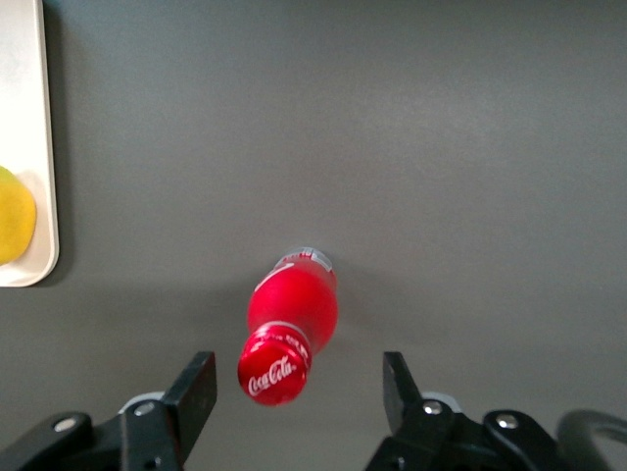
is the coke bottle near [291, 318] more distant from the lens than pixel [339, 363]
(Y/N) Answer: N
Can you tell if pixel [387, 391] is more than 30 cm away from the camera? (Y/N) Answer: N
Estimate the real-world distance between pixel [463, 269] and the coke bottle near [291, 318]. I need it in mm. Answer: My estimate is 203 mm.
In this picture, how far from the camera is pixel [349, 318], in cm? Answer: Maybe 31.9 cm.
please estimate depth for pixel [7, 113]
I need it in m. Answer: Its depth is about 0.308 m.
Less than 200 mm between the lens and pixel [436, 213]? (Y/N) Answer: N
